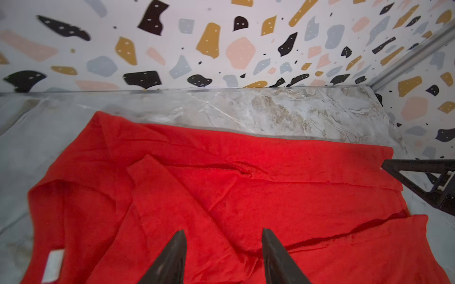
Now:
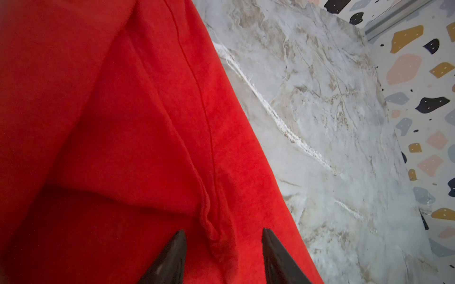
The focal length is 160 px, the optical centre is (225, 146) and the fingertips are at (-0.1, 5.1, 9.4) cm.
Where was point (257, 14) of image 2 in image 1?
[285, 113]
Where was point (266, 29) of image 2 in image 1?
[291, 119]
